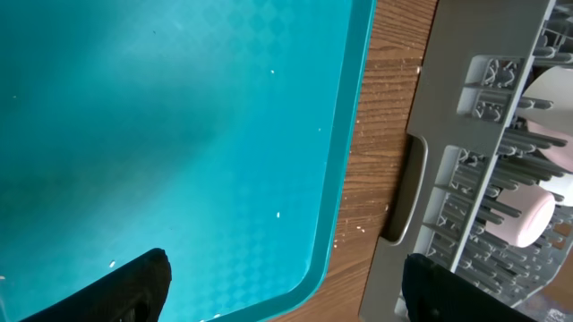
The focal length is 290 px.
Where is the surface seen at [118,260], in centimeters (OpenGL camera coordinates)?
(-13.6, -8.0, -23.3)

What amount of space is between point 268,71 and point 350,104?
0.295 feet

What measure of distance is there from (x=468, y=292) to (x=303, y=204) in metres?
0.249

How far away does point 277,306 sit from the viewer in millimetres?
333

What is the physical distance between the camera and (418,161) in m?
0.359

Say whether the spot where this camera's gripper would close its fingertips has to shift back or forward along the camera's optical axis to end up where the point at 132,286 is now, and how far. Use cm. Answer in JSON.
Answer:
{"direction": "back", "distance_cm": 2.2}

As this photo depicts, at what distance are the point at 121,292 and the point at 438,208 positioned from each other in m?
0.354

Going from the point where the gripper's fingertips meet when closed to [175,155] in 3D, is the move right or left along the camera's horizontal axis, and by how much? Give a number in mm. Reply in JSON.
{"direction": "left", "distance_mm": 86}

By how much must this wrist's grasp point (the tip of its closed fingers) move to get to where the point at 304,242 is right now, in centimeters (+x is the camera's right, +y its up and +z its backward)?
(2.1, -6.0, -23.9)

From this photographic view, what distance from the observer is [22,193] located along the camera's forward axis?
7.36 inches

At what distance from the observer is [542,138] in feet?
1.314

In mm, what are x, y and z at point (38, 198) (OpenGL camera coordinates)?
(-166, -24, -192)

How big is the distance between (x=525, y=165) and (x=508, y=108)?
25.8cm

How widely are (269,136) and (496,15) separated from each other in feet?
0.796

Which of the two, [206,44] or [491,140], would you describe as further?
[491,140]

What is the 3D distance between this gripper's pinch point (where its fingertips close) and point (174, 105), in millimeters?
164

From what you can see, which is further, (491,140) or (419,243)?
(419,243)

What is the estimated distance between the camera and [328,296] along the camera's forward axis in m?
0.404

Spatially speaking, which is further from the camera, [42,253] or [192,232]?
[192,232]

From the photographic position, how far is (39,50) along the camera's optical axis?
0.551 ft

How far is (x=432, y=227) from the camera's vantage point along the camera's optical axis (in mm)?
350

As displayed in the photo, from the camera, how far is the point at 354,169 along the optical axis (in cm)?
34.2

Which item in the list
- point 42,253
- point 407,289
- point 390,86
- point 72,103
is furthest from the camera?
point 390,86

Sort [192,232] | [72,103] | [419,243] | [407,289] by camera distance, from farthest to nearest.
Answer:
[419,243] → [192,232] → [72,103] → [407,289]

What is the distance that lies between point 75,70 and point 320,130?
20.1 centimetres

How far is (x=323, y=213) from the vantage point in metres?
0.327

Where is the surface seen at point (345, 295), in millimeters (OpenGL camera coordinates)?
(84, -196, -424)
